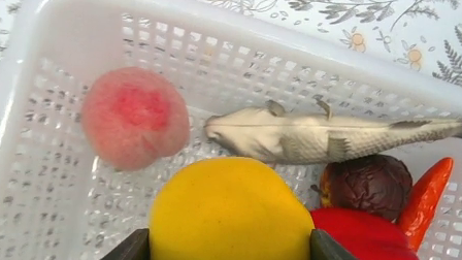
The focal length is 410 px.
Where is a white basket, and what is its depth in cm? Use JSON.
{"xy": [61, 50], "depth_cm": 23.8}
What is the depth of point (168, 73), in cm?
29.1
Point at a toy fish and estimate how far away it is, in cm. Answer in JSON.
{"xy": [339, 134], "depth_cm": 27.7}
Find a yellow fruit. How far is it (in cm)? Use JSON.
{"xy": [229, 258], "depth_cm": 12.3}
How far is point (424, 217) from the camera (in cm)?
32.4
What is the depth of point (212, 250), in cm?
12.4
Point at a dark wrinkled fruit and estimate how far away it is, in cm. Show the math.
Location: (367, 185)
Opposite edges: (323, 173), (409, 193)
Apparent size = sqrt((409 - 323)**2 + (193 - 173)**2) = 88 px
Physical size ~ 6.6 cm
Depth = focal length * physical size / apparent size = 410 * 6.6 / 88 = 30.8 cm
